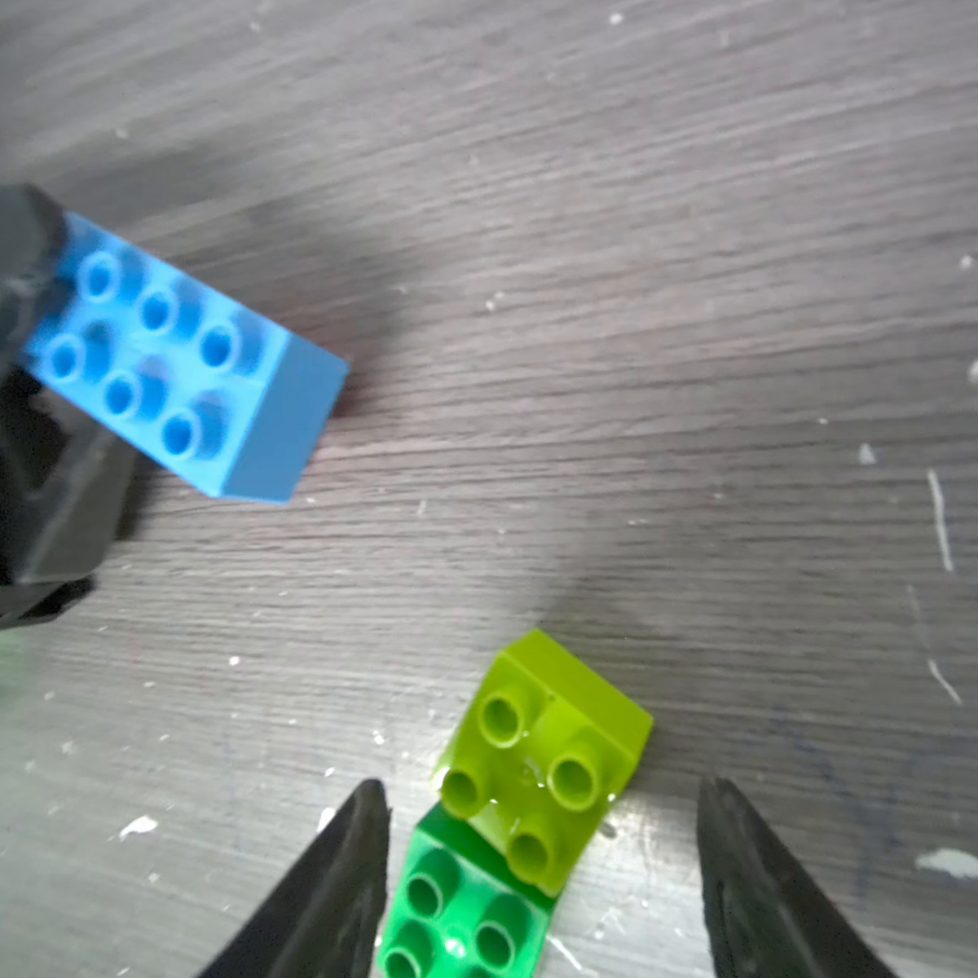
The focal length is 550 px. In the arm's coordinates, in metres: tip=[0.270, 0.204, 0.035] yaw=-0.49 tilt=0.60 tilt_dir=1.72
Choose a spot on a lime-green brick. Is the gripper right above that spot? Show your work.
Lime-green brick: at (551, 755)
Spot straight below the gripper: (567, 805)
Gap right in the image ≈ -0.005 m
Gap up in the image ≈ 0.007 m
Image right, in the arm's axes = (cos(yaw), sin(yaw)) = (cos(-0.49), sin(-0.49)) = (0.882, -0.471)
Image up, in the arm's axes = (-sin(yaw), cos(yaw)) = (0.471, 0.882)
Move = gap right * image right + gap up * image up = -0.005 * (0.882, -0.471) + 0.007 * (0.471, 0.882) = (-0.001, 0.009) m
Target = tip + move = (0.270, 0.204) + (-0.001, 0.009) = (0.269, 0.213) m
Length of the move = sqrt((-0.001)^2 + 0.009^2) = 0.009 m
Lined up (within 0.02 m)? 0.009 < 0.02, so yes
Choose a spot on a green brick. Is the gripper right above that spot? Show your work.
Green brick: at (458, 909)
Spot straight below the gripper: (567, 805)
Gap right in the image ≈ -0.023 m
Gap up in the image ≈ -0.023 m
Image right, in the arm's axes = (cos(yaw), sin(yaw)) = (cos(-0.49), sin(-0.49)) = (0.882, -0.471)
Image up, in the arm's axes = (-sin(yaw), cos(yaw)) = (0.471, 0.882)
Move = gap right * image right + gap up * image up = -0.023 * (0.882, -0.471) + (-0.023) * (0.471, 0.882) = (-0.031, -0.009) m
Target = tip + move = (0.270, 0.204) + (-0.031, -0.009) = (0.239, 0.195) m
Length of the move = sqrt((-0.031)^2 + (-0.009)^2) = 0.032 m
Lined up (within 0.02 m)? 0.032 >= 0.02, so no
